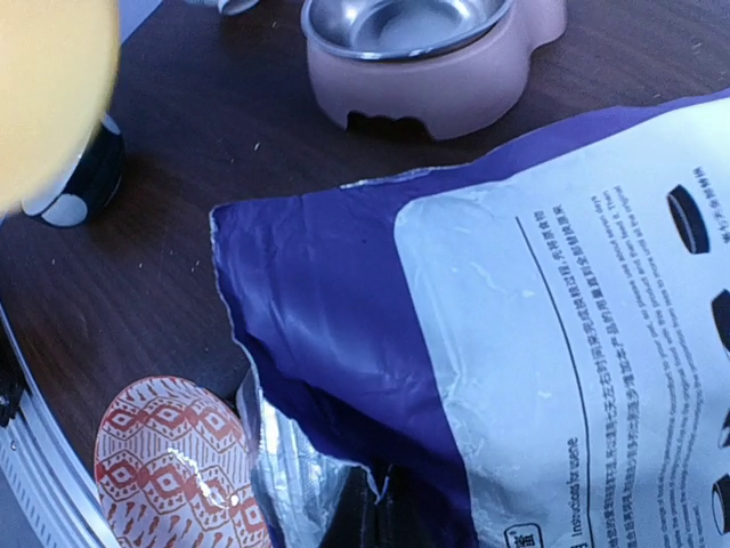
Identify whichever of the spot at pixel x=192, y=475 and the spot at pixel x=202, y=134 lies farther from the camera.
the spot at pixel x=202, y=134
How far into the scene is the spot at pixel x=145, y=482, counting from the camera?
17.7 cm
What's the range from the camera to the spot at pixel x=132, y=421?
17.4 cm
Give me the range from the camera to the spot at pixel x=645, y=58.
21.5 cm
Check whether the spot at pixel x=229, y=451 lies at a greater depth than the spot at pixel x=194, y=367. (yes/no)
no
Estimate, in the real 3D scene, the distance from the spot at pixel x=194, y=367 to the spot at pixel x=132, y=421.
5.7 cm
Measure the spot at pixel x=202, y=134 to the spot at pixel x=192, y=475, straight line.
25.3 cm
